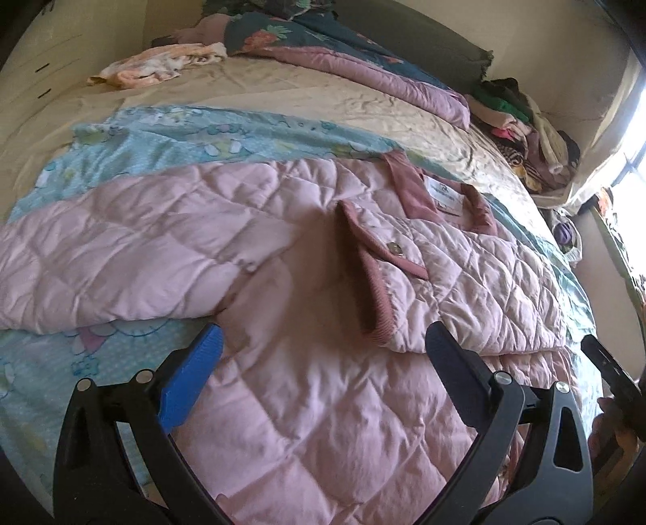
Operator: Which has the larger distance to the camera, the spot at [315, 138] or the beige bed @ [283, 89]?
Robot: The beige bed @ [283, 89]
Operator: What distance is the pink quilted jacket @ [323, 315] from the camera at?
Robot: 180 millimetres
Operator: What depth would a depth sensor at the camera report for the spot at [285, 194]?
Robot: 244 millimetres
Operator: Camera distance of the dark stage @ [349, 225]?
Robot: No dark stage visible
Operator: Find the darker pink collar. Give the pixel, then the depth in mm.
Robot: [408, 190], 311 millimetres
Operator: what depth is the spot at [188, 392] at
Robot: 69 millimetres
